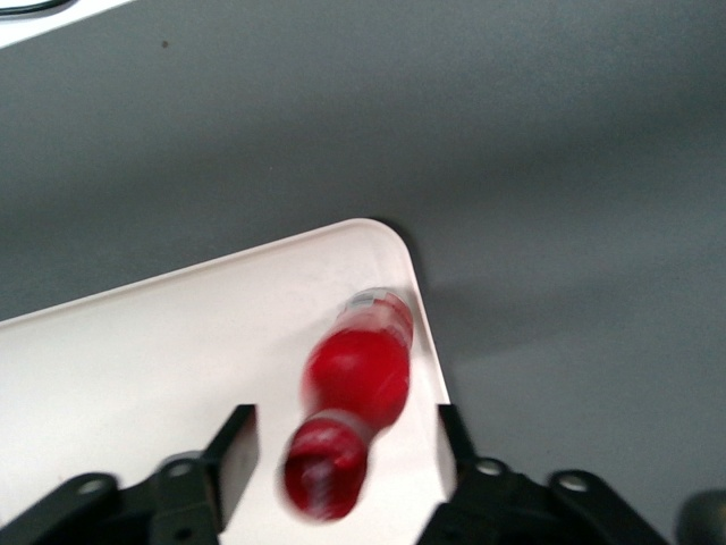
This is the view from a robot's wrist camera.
What depth would a depth sensor at the camera report for the coke bottle, in centimetres? If it isn't there, say 'None'. Answer: roughly 18.6 cm
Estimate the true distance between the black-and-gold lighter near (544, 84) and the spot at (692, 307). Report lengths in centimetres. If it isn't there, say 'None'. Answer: None
